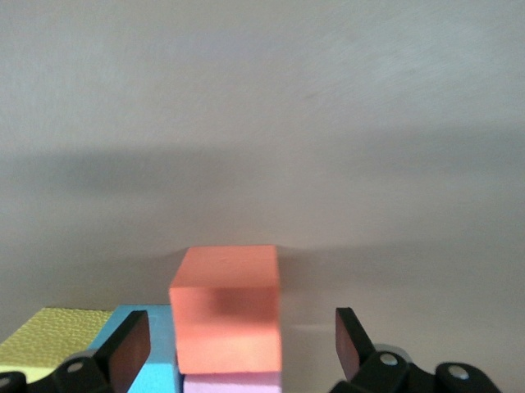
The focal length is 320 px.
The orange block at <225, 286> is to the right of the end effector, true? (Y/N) N
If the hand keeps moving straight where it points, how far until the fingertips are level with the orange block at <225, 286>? Around 1.8 cm forward.
